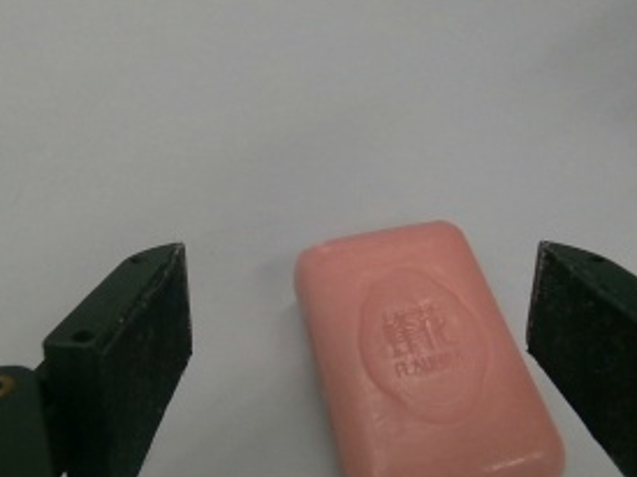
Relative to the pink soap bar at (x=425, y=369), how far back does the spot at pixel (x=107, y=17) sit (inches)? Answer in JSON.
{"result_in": 5.0}
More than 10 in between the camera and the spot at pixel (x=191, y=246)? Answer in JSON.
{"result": false}
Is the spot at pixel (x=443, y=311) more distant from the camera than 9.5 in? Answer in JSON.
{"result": false}
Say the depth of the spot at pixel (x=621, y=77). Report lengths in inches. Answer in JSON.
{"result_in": 9.2}
